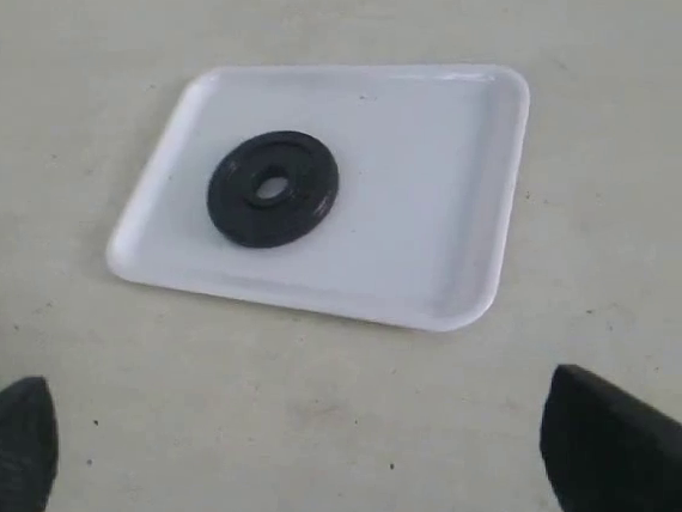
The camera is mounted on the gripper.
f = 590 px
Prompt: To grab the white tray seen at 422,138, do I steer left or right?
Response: right

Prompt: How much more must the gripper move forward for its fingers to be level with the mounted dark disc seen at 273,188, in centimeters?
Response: 29.4

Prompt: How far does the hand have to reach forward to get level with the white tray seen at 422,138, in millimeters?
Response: 293

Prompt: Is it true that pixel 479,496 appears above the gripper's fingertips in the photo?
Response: no

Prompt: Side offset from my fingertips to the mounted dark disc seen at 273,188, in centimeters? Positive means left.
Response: 1.4

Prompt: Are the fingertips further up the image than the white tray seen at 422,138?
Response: no

